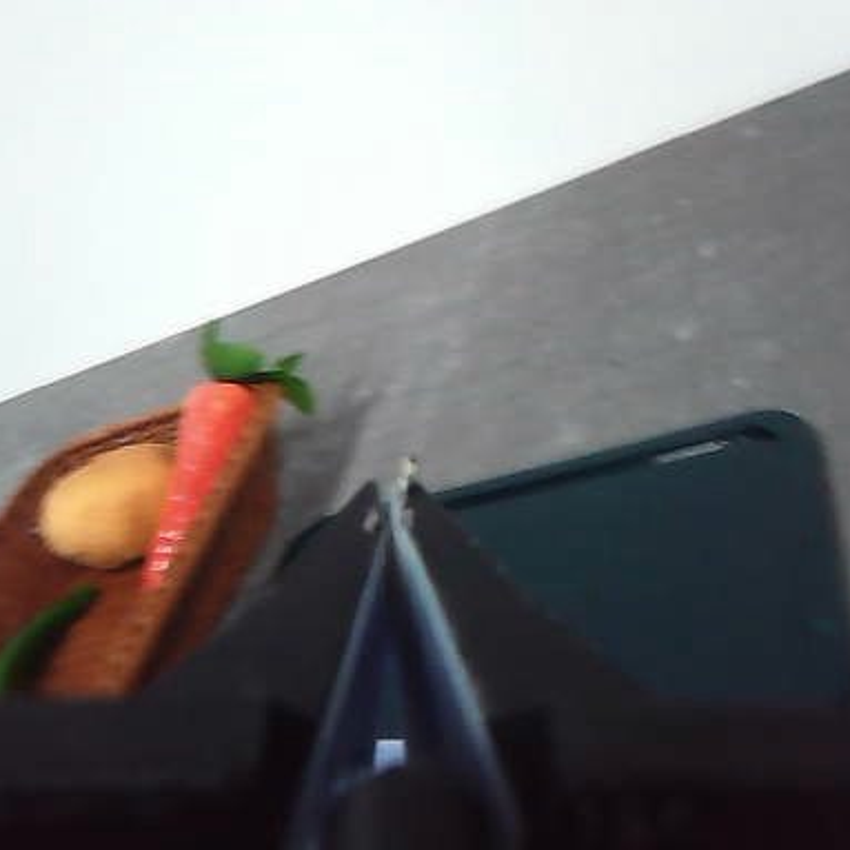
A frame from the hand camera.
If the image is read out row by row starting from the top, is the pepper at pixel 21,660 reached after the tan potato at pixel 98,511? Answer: yes
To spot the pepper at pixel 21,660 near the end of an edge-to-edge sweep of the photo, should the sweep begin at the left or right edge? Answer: right
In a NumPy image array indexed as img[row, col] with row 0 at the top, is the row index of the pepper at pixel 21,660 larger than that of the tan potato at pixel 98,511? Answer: yes
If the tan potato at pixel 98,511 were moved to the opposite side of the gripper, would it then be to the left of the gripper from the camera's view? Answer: no
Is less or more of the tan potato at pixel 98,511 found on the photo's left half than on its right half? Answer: more
